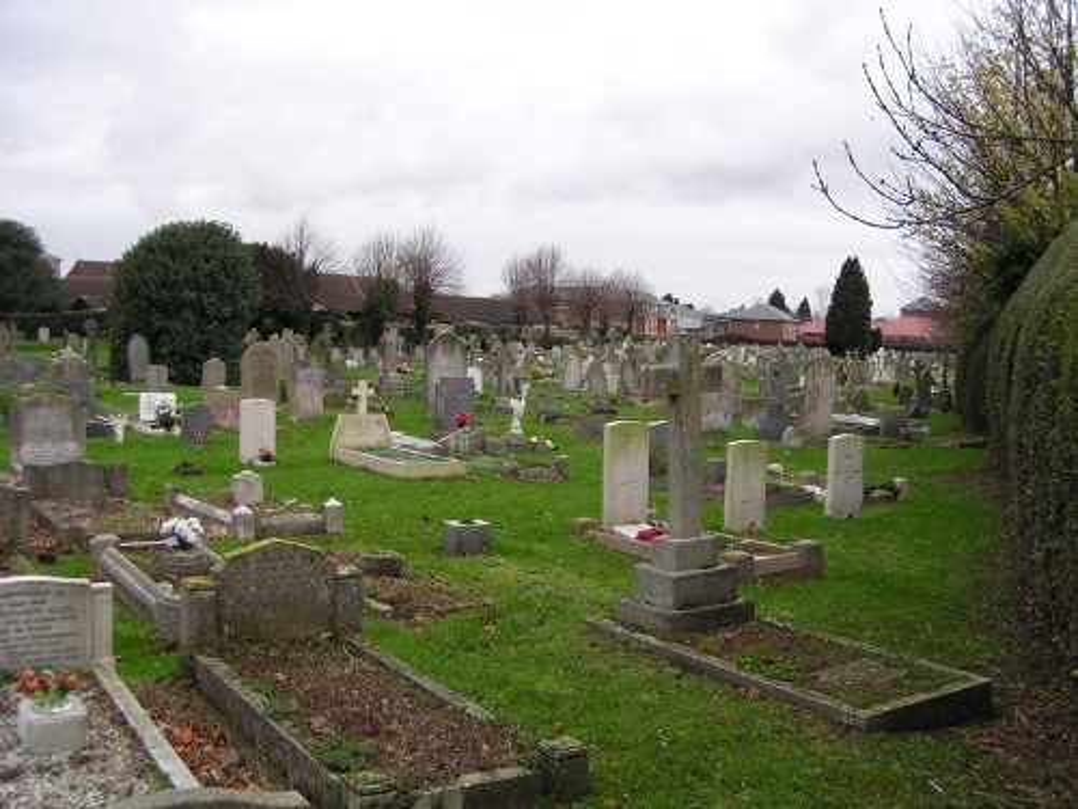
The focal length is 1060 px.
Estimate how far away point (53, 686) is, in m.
6.504
